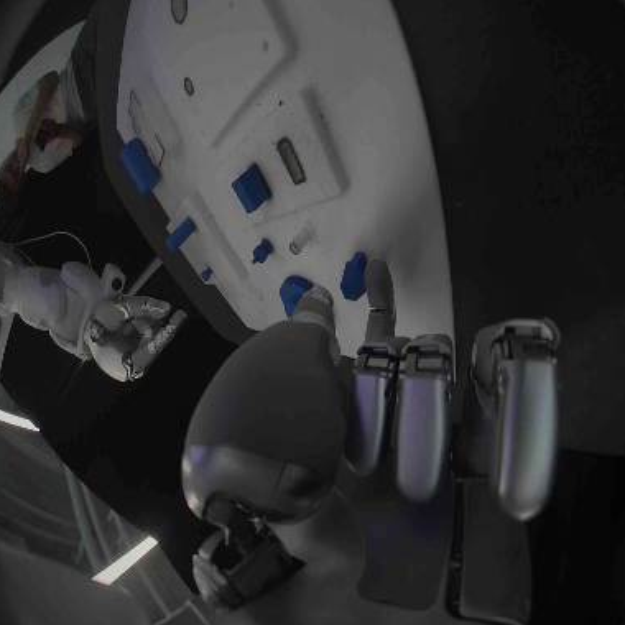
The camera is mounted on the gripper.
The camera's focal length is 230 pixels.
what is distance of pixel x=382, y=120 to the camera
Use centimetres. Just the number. 8.4
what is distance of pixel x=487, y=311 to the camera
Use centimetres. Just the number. 11.4
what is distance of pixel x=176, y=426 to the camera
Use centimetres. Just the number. 115.0
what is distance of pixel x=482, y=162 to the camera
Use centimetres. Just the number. 7.1
